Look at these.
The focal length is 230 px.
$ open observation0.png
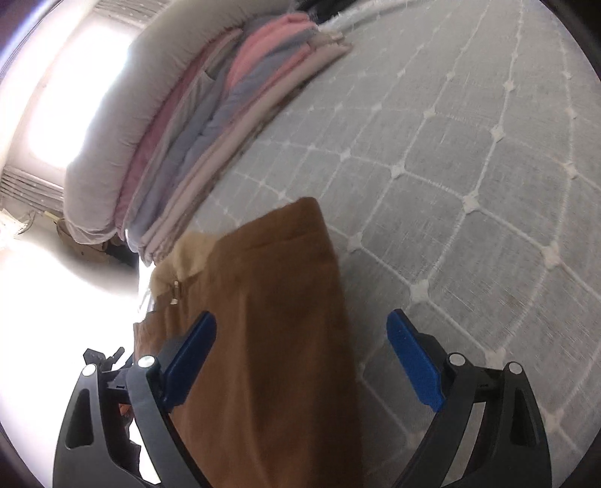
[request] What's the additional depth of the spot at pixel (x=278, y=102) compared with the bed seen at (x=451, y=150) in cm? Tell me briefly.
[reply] 28.1 cm, approximately.
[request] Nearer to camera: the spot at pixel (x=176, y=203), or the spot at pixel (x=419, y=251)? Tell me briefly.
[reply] It's the spot at pixel (x=419, y=251).
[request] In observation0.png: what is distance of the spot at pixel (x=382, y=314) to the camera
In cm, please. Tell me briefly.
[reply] 14.9 cm.
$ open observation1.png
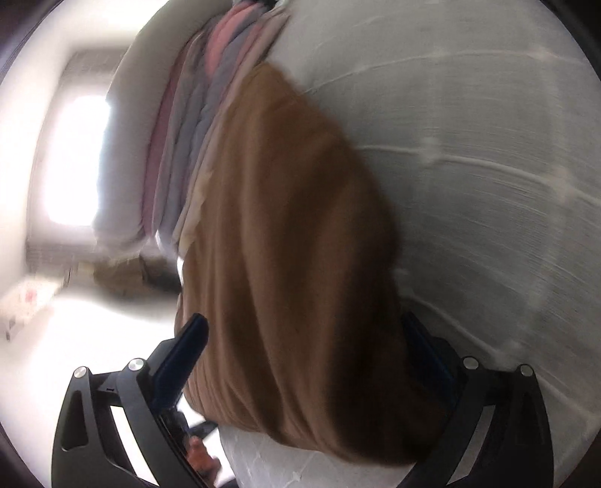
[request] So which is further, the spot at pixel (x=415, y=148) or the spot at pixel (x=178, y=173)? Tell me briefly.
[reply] The spot at pixel (x=178, y=173) is further.
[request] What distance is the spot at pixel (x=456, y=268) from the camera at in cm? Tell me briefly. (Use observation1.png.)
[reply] Approximately 9.0 cm.
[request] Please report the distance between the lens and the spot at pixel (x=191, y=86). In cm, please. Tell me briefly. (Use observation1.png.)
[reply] Somewhere near 44.4 cm.
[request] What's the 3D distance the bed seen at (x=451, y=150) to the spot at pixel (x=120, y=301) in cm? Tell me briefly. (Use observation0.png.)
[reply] ~237.2 cm
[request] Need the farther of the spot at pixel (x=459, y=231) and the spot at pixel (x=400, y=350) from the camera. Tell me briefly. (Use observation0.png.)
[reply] The spot at pixel (x=459, y=231).
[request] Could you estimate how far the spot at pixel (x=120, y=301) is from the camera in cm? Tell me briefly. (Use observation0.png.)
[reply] Estimated at 160.0 cm.
